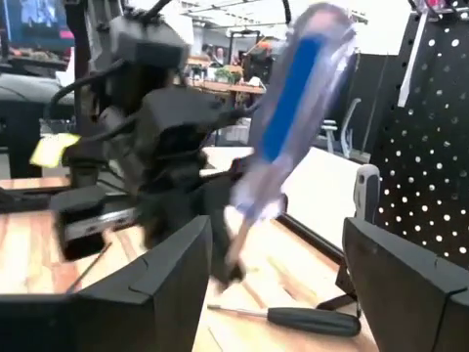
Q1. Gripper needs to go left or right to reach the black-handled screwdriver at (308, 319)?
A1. The black-handled screwdriver at (308, 319)? right.

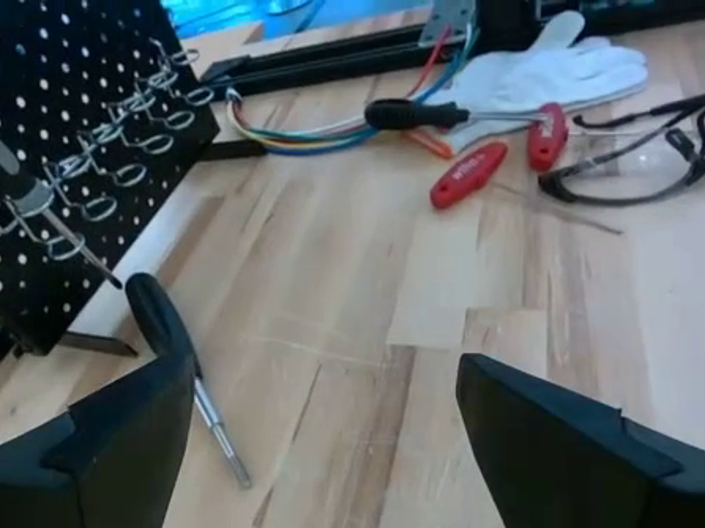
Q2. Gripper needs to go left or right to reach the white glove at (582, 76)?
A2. The white glove at (582, 76)? right.

